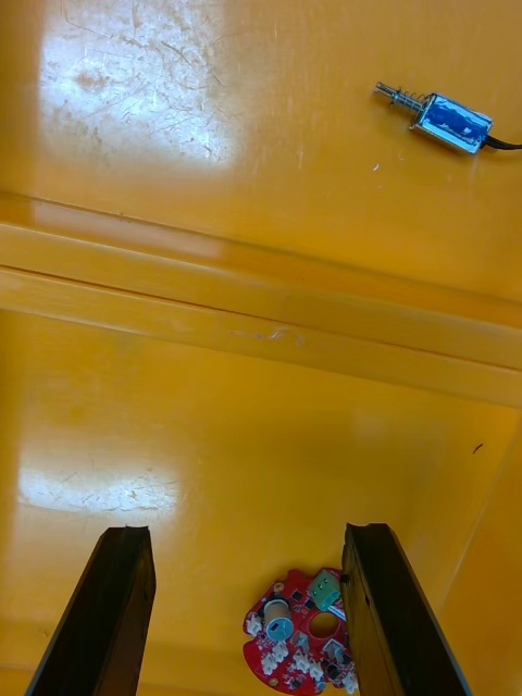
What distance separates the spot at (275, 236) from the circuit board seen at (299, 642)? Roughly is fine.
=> ~245 millimeters
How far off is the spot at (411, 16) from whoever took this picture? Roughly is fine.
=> ~183 millimeters
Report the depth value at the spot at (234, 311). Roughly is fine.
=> ~152 millimeters
